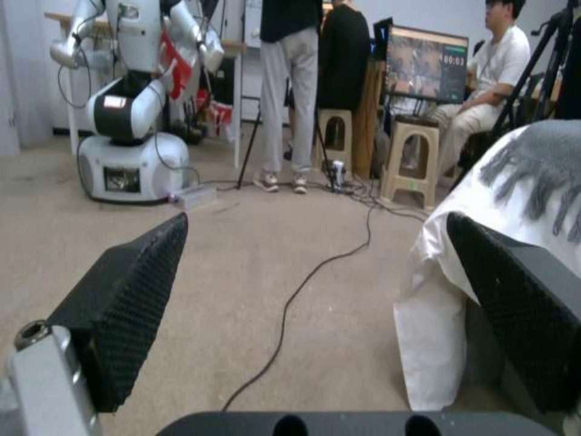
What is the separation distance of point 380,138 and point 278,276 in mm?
1589

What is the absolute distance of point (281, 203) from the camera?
5.809 feet

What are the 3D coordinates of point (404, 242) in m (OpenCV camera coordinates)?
(0.562, 0.092, 1.511)

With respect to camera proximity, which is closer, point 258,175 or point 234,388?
point 234,388

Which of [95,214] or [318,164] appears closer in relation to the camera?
[95,214]

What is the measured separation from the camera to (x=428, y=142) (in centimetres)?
186.9

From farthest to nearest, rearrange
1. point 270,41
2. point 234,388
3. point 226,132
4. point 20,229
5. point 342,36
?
point 226,132
point 342,36
point 270,41
point 20,229
point 234,388

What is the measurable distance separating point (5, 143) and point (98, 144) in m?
0.994

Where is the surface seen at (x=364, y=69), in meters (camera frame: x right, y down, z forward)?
(0.532, -0.853, 2.260)

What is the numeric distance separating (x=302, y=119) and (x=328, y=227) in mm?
602

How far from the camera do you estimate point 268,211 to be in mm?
1663

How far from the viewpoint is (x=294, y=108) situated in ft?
6.345

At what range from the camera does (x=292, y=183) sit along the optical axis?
2071 millimetres

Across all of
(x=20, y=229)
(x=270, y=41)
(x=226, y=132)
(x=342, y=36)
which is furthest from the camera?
(x=226, y=132)

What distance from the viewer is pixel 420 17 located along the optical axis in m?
3.409

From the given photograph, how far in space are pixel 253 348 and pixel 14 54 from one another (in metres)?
2.239

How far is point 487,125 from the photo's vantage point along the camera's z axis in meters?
1.954

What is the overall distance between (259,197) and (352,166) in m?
0.980

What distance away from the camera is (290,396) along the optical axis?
0.741 metres

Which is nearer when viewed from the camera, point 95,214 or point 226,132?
point 95,214

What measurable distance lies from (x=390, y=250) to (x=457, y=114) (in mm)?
1068

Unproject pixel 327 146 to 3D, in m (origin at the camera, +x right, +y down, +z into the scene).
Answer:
(0.269, -0.441, 2.421)

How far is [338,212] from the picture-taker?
68.51 inches
